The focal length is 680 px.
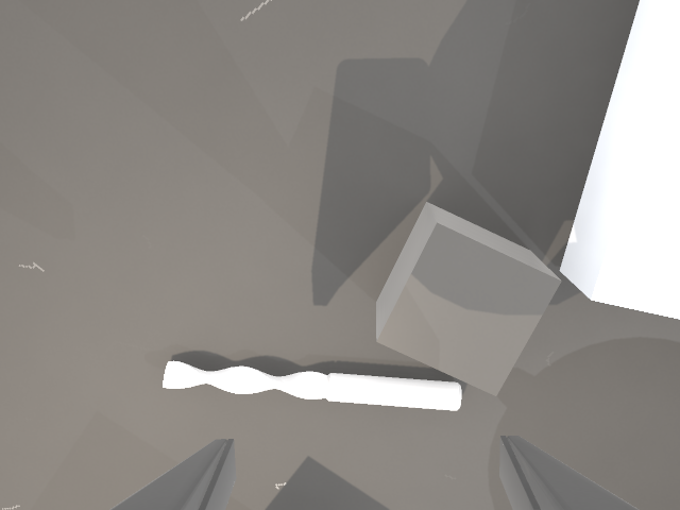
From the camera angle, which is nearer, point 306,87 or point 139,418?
point 306,87

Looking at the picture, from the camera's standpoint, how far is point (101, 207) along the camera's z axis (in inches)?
7.48

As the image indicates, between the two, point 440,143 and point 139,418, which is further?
point 139,418

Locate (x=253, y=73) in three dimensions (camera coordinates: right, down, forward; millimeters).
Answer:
(-23, -48, 180)

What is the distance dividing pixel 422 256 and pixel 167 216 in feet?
0.250

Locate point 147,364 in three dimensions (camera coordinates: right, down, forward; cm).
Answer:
(-5.7, 3.3, 20.0)

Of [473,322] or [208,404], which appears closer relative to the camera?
[473,322]

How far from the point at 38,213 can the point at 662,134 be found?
162 millimetres

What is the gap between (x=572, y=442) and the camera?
19.9cm

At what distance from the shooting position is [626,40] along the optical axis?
17.3cm

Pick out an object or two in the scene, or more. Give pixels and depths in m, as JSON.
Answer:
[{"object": "cube", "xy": [462, 300], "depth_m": 0.158}]

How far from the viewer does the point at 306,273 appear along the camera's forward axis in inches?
7.54

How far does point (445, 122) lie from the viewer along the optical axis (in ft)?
0.591

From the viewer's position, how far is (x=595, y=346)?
0.192 m

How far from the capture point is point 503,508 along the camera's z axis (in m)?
0.205

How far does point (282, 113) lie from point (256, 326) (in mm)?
61

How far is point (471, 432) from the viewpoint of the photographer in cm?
20.0

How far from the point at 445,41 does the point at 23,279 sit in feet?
0.446
